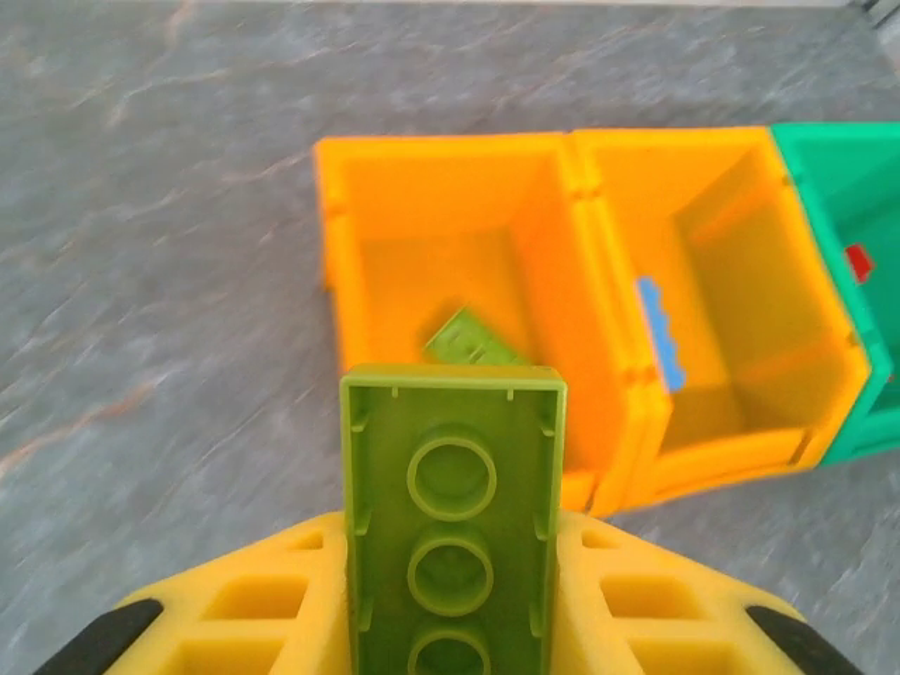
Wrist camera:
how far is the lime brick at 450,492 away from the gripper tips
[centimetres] Roughly 1.6cm.
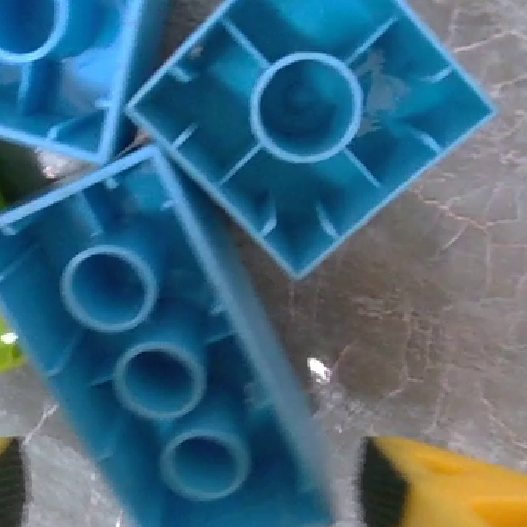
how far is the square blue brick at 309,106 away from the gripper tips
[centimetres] Roughly 5.9cm.
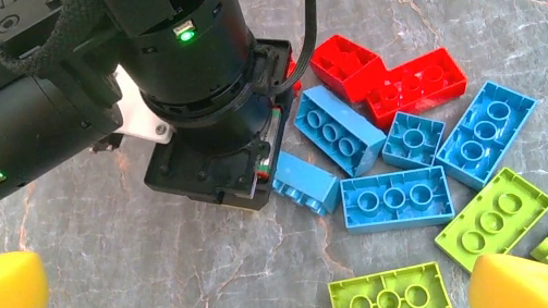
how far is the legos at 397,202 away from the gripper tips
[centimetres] Roughly 19.7cm.
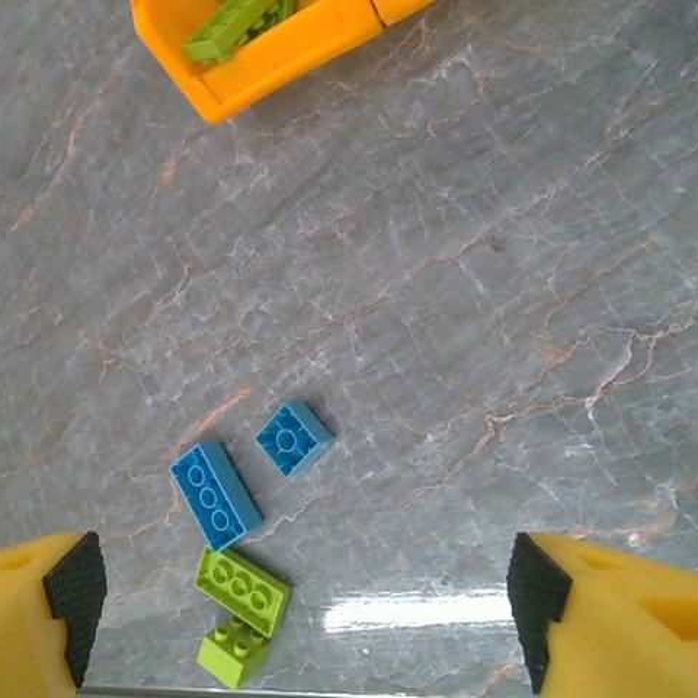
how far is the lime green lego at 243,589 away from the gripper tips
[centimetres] Roughly 30.1cm.
